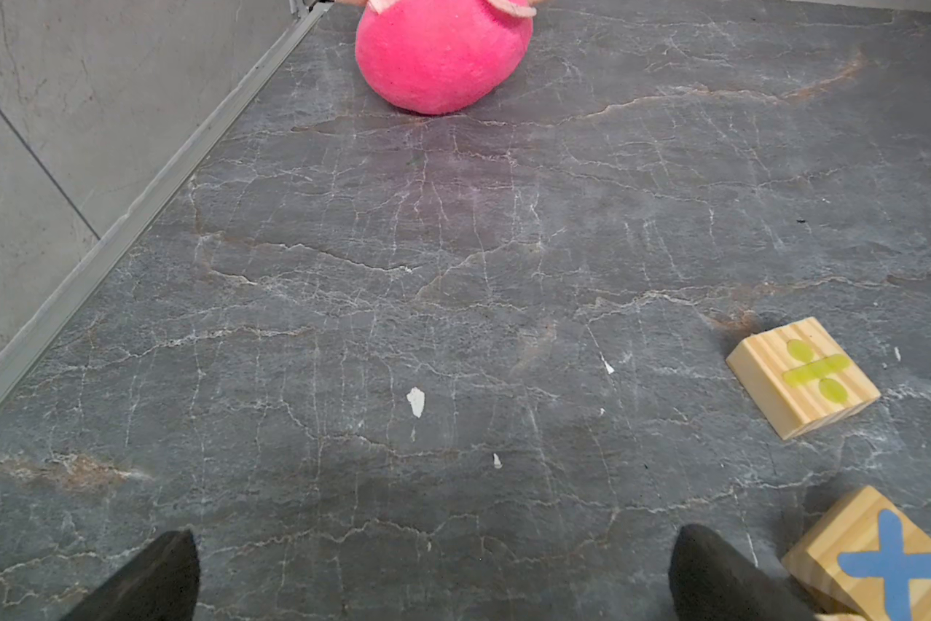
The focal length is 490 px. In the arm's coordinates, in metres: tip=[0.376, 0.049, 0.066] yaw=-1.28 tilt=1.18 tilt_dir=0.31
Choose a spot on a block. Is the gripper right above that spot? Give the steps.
Block: at (796, 372)
Spot straight below the gripper: (441, 617)
Error right in the image ≈ 0.116 m
Error up in the image ≈ 0.060 m
Image right, in the arm's axes = (cos(yaw), sin(yaw)) = (cos(-1.28), sin(-1.28)) = (0.287, -0.958)
Image up, in the arm's axes = (-sin(yaw), cos(yaw)) = (0.958, 0.287)
Move = error right × image right + error up × image up = 0.116 × (0.287, -0.958) + 0.060 × (0.958, 0.287) = (0.091, -0.094) m
New position = tip + move = (0.376, 0.049) + (0.091, -0.094) = (0.467, -0.045) m
Length of the move = √(0.091² + (-0.094)²) = 0.131 m
Lined up (within 0.02 m)? 0.131 ≥ 0.02, so no
